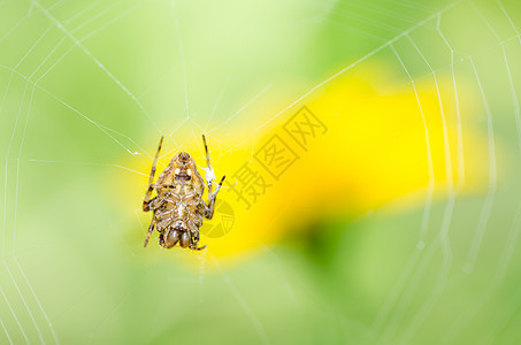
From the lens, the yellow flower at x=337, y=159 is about 9.3cm away.
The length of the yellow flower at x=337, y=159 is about 4.8cm.
